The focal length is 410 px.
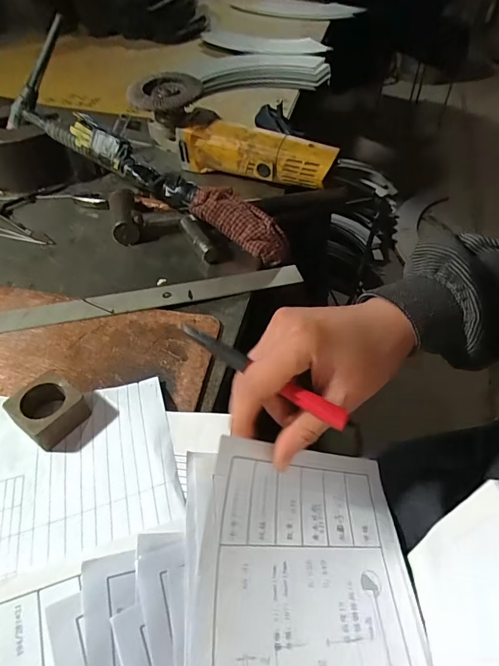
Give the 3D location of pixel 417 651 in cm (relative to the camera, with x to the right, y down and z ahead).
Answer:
(10.1, 19.0, 24.6)

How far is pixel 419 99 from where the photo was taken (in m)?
2.18

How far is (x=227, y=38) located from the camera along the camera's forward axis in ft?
3.40

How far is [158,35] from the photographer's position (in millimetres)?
1162

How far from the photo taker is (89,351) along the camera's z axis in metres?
0.36

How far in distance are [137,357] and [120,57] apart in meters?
1.03

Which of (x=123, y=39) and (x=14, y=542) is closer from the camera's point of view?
(x=14, y=542)

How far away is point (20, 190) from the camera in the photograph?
1.799 feet

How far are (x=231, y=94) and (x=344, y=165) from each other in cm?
78.7

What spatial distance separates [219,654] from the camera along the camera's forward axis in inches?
8.25

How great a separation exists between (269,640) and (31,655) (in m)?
0.12

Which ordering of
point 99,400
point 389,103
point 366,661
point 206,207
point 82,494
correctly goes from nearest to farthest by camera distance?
point 366,661
point 82,494
point 99,400
point 206,207
point 389,103

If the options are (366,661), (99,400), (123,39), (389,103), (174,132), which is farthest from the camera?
(389,103)

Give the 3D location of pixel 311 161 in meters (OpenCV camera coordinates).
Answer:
(0.076, -0.210, 0.507)

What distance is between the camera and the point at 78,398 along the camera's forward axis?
292 mm

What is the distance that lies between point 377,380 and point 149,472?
6.34 inches

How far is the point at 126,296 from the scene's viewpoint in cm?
40.6

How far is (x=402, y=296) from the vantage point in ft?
0.89

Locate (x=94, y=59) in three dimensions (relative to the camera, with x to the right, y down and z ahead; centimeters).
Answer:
(-37.9, -66.6, 100.5)

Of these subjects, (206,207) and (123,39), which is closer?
(206,207)

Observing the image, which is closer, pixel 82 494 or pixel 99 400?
pixel 82 494

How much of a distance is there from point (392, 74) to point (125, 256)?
7.786 feet
